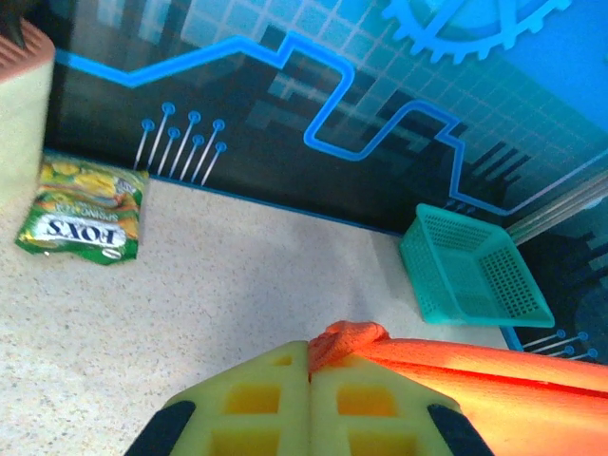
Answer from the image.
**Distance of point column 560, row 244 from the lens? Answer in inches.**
34.0

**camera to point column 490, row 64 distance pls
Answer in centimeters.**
53.6

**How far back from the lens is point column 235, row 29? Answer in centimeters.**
44.0

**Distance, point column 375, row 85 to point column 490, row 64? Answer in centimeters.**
17.2

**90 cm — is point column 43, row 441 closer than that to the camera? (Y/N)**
Y

